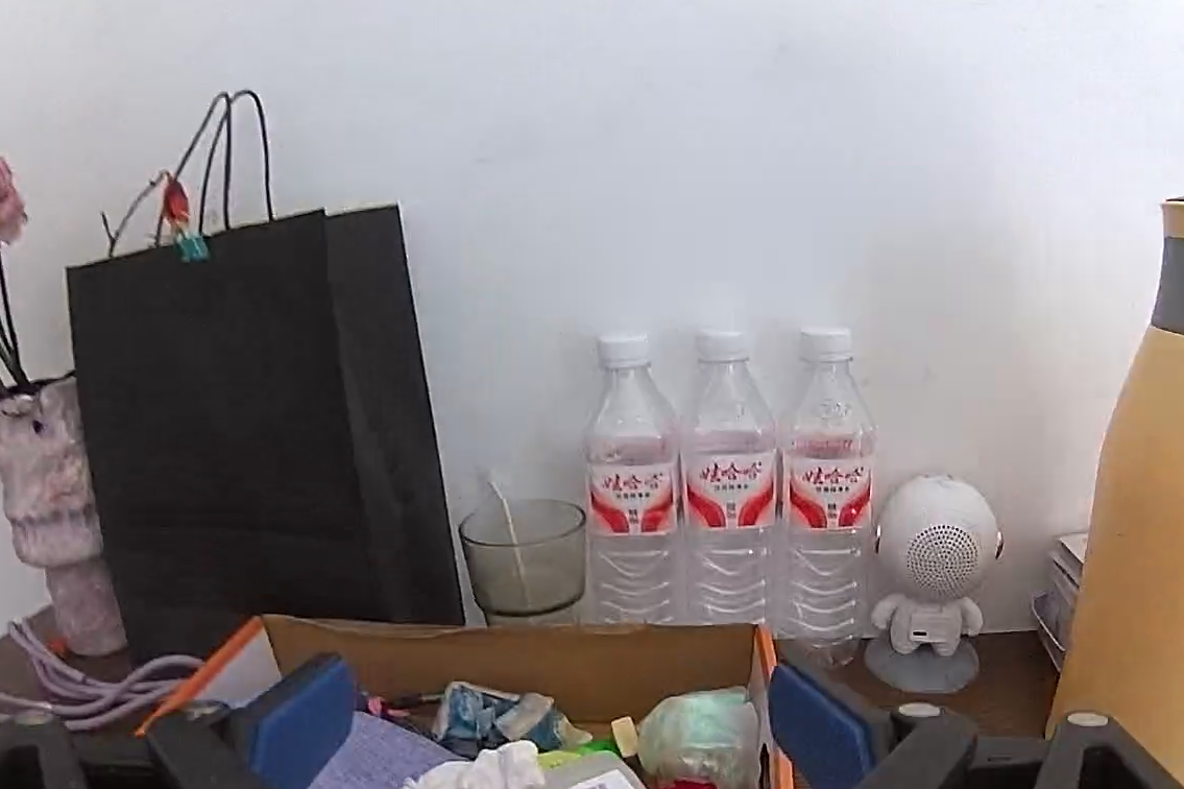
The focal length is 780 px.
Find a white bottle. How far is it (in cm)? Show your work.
Pixel: (731, 425)
Endpoints: (684, 476), (776, 476)
Apparent size = 776 - 684 = 92 px
Physical size ≈ 5.7 cm
Depth = focal length · physical size / apparent size = 780 · 5.7 / 92 = 48.3 cm
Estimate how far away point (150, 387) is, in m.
0.479
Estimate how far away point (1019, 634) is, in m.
0.498
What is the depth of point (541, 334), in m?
0.519
